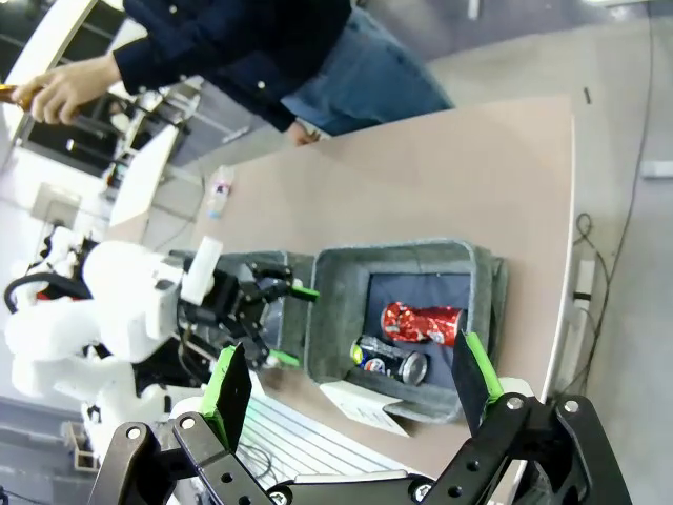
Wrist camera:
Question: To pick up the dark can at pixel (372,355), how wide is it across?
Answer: 4.4 cm wide.

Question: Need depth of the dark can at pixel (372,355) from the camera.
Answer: Around 57.0 cm.

